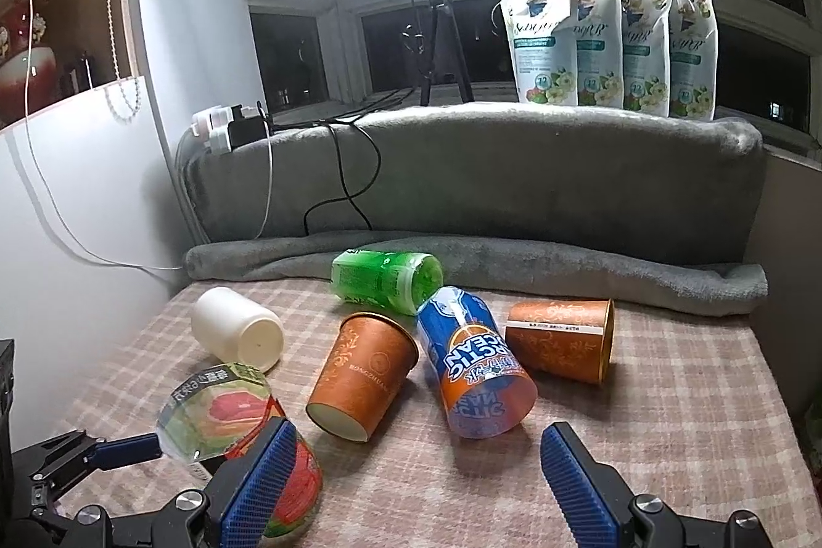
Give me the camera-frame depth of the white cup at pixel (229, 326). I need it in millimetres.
The camera is 320 millimetres from the white cup at pixel (229, 326).

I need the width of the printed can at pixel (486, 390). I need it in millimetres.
It's about 54 millimetres across.

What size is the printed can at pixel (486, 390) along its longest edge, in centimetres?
It measures roughly 12.0 centimetres.

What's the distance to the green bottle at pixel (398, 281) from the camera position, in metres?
0.363 metres.

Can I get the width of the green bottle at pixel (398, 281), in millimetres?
About 57 millimetres across.

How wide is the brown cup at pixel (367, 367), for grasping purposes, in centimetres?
roughly 5.8 centimetres

